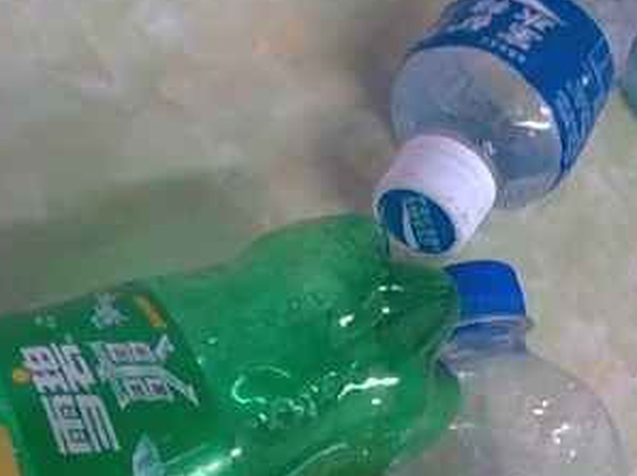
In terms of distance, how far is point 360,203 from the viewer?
267 mm

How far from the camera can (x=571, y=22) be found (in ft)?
0.825

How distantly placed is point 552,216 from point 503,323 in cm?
9.3

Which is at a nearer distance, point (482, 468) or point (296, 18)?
point (482, 468)

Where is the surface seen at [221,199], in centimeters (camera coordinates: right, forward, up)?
(-2.7, 24.3, 1.1)

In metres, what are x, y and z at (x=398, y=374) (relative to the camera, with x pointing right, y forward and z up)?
(0.018, 0.185, -0.029)

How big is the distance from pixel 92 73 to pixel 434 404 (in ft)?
0.423

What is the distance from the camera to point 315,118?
0.886ft

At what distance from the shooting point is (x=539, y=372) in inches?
8.63

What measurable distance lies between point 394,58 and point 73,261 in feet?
0.453

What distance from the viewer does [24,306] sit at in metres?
0.207

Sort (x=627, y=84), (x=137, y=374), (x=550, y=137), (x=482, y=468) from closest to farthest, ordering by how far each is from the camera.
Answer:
(x=137, y=374)
(x=482, y=468)
(x=550, y=137)
(x=627, y=84)

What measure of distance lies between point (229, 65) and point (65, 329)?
0.416 ft

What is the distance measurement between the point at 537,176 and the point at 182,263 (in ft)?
0.347

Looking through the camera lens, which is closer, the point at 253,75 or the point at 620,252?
the point at 253,75

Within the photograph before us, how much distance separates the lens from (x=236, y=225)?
24.2 cm

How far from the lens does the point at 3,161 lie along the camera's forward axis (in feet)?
0.711

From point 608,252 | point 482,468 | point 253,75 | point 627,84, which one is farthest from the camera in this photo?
point 627,84

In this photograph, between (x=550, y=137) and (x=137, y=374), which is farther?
(x=550, y=137)

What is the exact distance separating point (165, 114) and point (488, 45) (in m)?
0.095

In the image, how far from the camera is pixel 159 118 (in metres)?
0.242

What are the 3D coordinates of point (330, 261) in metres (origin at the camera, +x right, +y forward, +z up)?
(0.003, 0.185, -0.005)

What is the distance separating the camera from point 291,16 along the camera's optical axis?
28.1 centimetres
